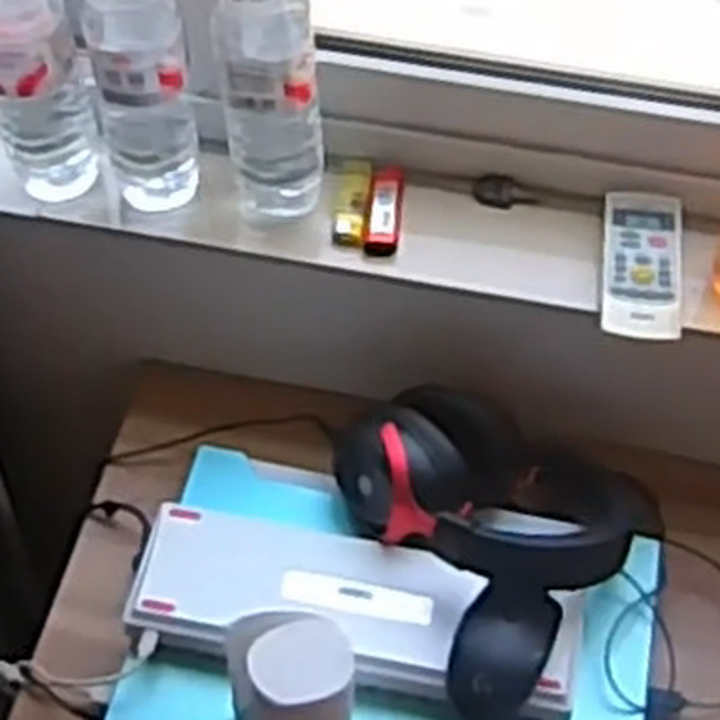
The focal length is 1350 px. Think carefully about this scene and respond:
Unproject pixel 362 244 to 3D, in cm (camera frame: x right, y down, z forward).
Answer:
(0.2, -8.5, 99.9)

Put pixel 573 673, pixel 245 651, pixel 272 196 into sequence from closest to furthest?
1. pixel 245 651
2. pixel 573 673
3. pixel 272 196

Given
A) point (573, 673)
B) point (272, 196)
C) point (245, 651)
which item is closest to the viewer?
point (245, 651)

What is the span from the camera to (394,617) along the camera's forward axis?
3.065 feet

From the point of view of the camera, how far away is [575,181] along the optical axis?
101.3 cm

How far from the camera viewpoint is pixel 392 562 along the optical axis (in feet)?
3.143

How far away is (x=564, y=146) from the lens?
1.004 m

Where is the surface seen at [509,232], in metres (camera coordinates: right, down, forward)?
(0.114, -0.097, 1.032)

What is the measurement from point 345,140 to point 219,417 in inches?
9.46

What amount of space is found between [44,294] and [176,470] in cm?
17.8

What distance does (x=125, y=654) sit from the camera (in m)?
0.948

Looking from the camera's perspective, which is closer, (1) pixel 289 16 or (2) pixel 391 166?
(1) pixel 289 16

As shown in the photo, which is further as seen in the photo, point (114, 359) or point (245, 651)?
point (114, 359)

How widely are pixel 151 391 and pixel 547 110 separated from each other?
0.380m

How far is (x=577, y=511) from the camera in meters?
1.030

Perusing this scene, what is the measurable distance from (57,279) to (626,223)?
1.451ft

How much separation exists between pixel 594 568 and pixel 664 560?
81 millimetres

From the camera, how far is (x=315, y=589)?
945 millimetres

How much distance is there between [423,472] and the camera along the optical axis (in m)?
0.957

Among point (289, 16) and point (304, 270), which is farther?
point (304, 270)

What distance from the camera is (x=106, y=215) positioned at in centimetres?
105.1

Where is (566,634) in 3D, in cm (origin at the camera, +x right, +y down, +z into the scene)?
(14.2, 18.9, 93.2)

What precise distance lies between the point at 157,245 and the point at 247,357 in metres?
0.114
